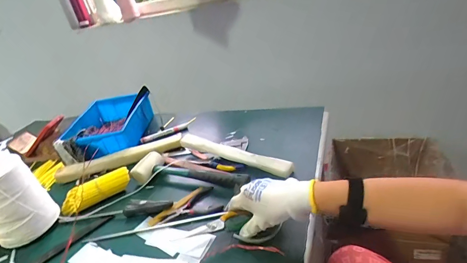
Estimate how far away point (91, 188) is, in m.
0.663
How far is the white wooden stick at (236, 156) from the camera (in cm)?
71.9
